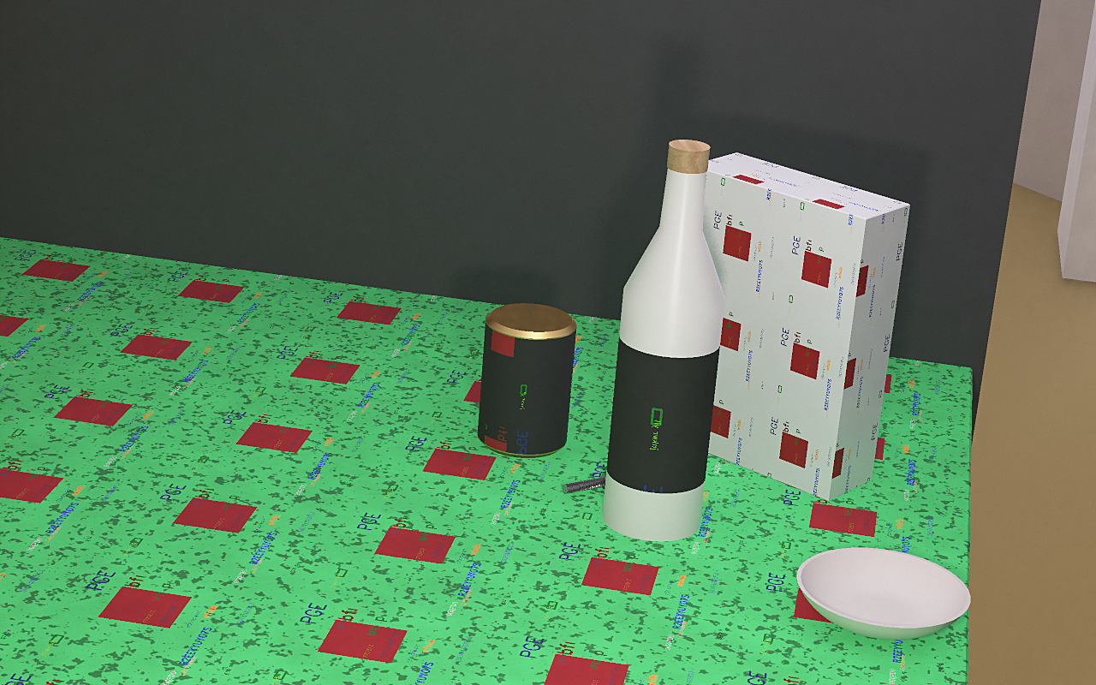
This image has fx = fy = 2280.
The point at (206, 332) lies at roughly 206 centimeters from the camera.
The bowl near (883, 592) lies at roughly 167 centimeters from the camera.
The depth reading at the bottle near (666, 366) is 168 centimeters.
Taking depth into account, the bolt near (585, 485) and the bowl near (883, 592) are 26 centimeters apart.
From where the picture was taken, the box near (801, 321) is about 180 centimeters away.
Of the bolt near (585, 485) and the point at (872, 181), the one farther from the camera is the point at (872, 181).
